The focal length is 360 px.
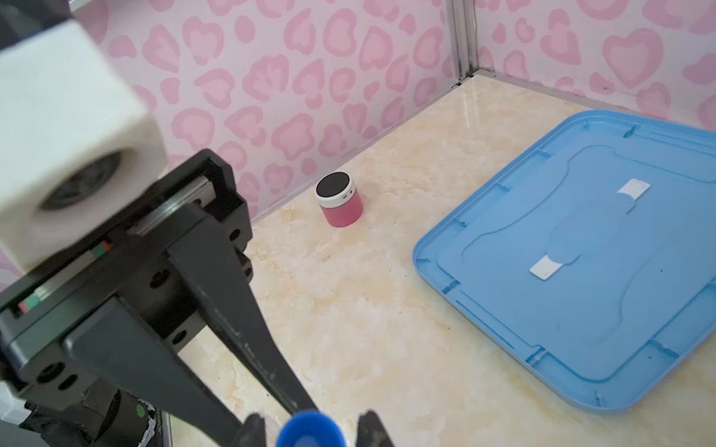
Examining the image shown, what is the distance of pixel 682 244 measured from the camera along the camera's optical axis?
1.296 ft

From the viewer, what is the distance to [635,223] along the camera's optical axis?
42.4 cm

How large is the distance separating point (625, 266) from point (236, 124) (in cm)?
56.3

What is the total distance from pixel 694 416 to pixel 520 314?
13.1 cm

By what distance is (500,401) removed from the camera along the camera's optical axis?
35.1 centimetres

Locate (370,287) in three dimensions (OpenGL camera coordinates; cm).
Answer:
(1.4, -7.8, -47.4)

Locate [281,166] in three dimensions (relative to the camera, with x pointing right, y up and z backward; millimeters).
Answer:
(-155, 104, -702)

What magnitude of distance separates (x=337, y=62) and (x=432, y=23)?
8.01 inches

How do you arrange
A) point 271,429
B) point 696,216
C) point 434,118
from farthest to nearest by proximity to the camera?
point 434,118 → point 696,216 → point 271,429

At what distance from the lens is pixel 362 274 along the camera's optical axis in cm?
49.2

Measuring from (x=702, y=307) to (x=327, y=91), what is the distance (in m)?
0.561

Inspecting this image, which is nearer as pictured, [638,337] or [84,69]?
[84,69]

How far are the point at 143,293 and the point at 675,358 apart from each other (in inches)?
15.81

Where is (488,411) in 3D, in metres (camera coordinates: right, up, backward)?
(0.115, -0.160, -0.348)

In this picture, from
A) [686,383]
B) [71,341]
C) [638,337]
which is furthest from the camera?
[638,337]

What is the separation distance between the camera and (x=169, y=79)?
0.533 metres

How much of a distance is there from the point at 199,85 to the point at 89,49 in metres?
0.575

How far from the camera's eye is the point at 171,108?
552mm

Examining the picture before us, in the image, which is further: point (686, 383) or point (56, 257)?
point (686, 383)

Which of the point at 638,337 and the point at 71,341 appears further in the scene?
the point at 638,337

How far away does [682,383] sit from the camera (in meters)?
0.327

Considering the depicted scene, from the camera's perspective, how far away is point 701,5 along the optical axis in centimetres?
45.0

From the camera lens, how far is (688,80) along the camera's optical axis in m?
0.497
